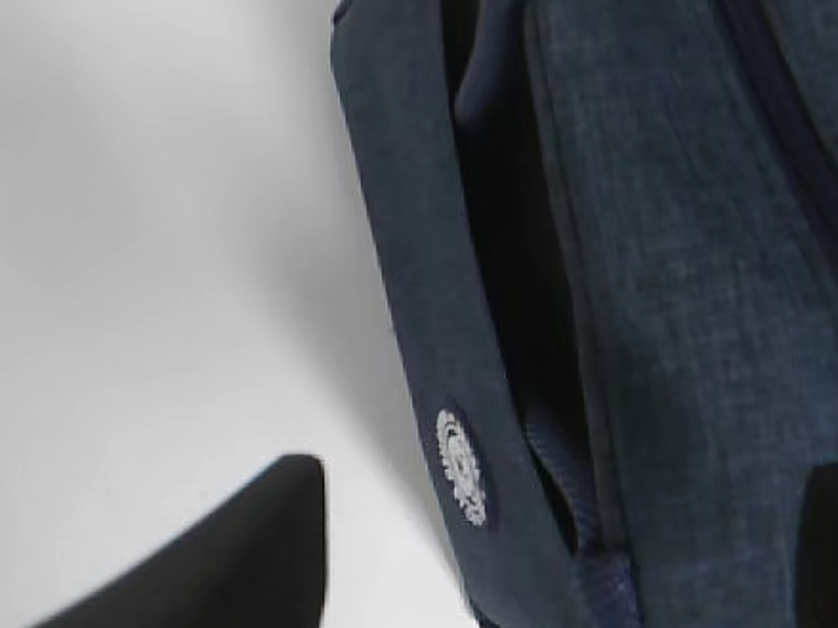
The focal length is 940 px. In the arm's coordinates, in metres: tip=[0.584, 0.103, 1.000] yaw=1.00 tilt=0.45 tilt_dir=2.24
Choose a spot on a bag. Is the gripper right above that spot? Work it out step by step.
Bag: at (739, 189)
Where the gripper would land: (522, 468)
Error right in the image ≈ 0.027 m
Error up in the image ≈ 0.046 m
Image right, in the arm's axes = (cos(yaw), sin(yaw)) = (cos(1.00), sin(1.00)) = (0.540, 0.841)
Image up, in the arm's axes = (-sin(yaw), cos(yaw)) = (-0.841, 0.540)
Move = error right × image right + error up × image up = 0.027 × (0.540, 0.841) + 0.046 × (-0.841, 0.540) = (-0.024, 0.048) m
Goal = tip + move = (0.584, 0.103) + (-0.024, 0.048) = (0.560, 0.151) m
Distance to move = √((-0.024)² + 0.048²) = 0.054 m
Lined up (within 0.02 m)? 0.054 ≥ 0.02, so no
